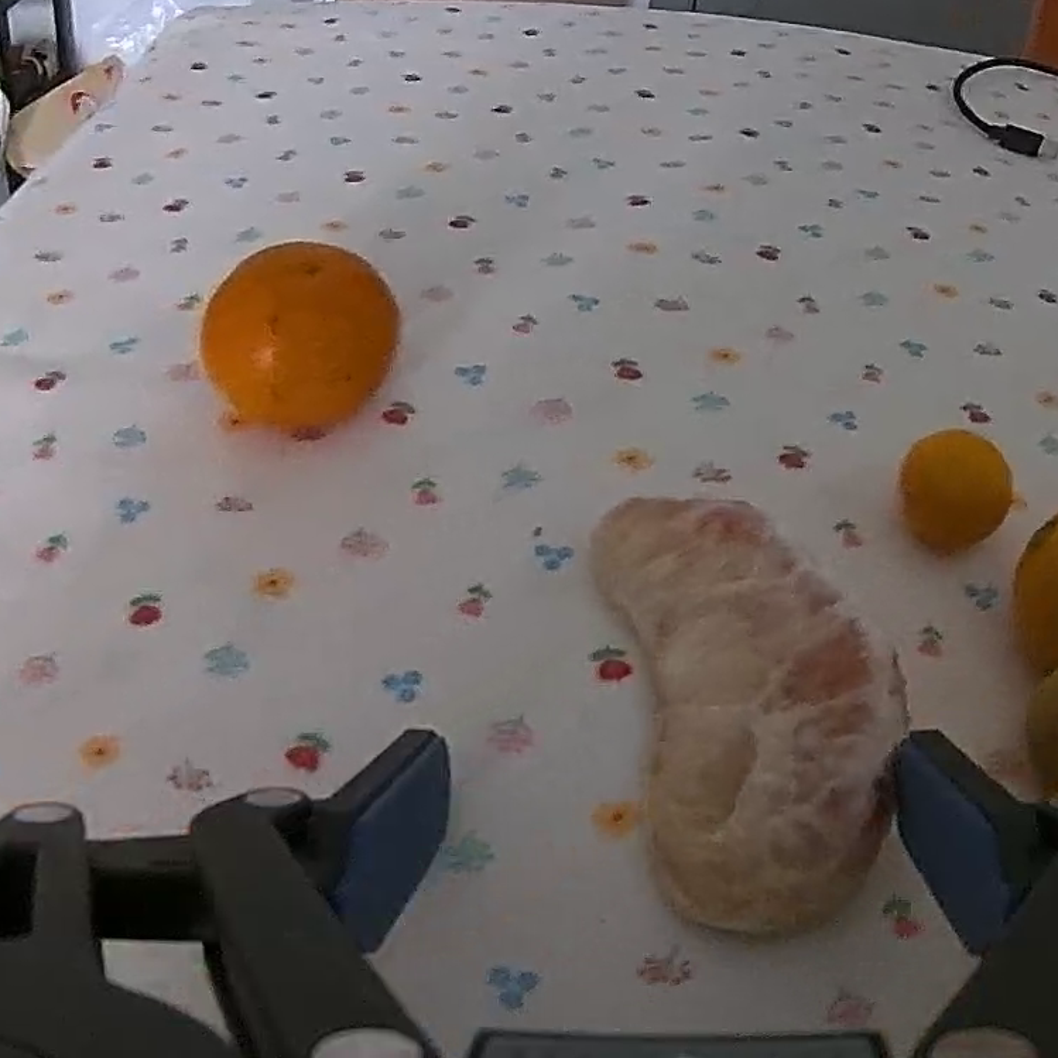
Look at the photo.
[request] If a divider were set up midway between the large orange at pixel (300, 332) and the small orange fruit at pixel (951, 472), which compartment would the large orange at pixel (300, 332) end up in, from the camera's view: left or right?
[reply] left
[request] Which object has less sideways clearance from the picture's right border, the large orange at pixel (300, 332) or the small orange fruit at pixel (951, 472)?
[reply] the small orange fruit
